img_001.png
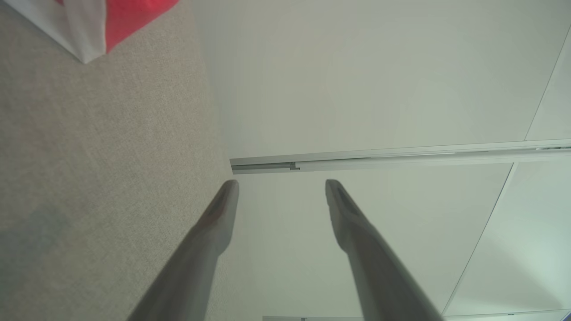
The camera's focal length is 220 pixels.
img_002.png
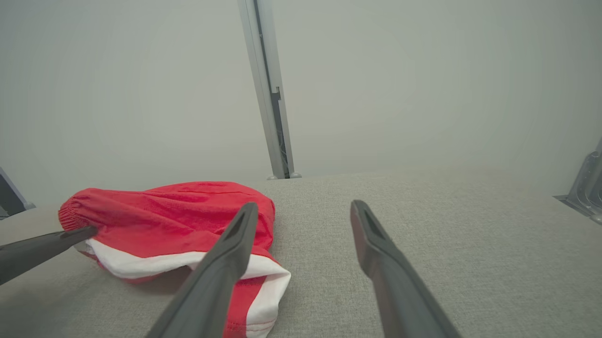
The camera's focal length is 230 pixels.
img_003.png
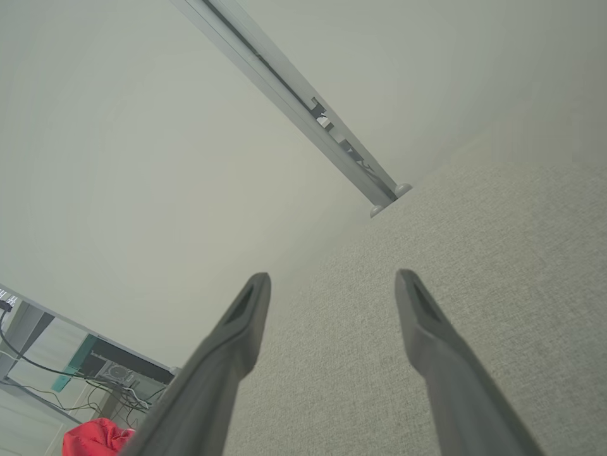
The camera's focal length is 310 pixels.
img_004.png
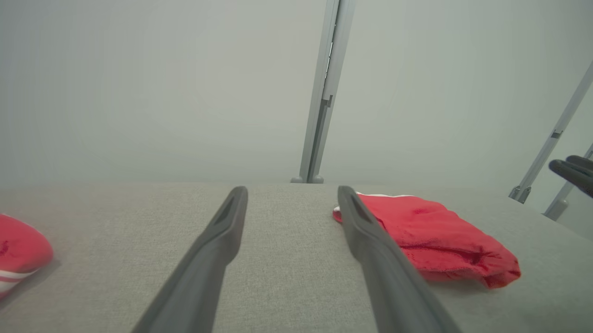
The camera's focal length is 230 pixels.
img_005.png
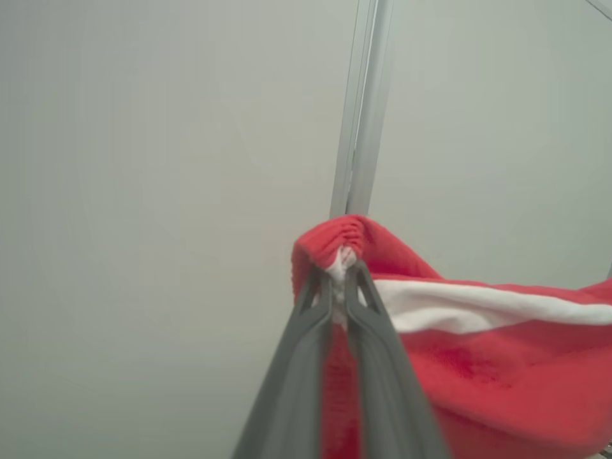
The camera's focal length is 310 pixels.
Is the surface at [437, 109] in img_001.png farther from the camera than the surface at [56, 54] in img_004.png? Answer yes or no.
Yes.
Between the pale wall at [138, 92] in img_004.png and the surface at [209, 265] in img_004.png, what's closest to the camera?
The surface at [209, 265] in img_004.png.
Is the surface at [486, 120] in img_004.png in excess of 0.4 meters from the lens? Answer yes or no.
Yes.
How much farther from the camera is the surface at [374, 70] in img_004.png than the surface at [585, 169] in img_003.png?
0.427 meters.
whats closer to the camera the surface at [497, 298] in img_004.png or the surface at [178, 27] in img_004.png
The surface at [497, 298] in img_004.png.
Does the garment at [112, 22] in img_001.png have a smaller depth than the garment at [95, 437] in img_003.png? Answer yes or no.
Yes.
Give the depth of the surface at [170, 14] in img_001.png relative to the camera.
0.234 meters.
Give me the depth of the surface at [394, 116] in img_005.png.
0.533 meters.
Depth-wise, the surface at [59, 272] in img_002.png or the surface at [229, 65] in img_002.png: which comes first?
The surface at [59, 272] in img_002.png.
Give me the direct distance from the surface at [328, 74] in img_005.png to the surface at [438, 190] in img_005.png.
0.300 meters.
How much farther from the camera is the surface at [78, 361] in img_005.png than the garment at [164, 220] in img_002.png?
0.172 meters.
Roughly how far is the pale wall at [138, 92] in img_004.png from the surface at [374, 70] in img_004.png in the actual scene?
0.612 meters.
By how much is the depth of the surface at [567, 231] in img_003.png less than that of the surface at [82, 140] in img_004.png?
0.361 meters.
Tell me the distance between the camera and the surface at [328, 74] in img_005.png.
0.471 meters.
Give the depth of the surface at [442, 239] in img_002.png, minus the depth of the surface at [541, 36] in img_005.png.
-0.325 meters.
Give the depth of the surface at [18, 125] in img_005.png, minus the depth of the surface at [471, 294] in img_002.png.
0.162 meters.
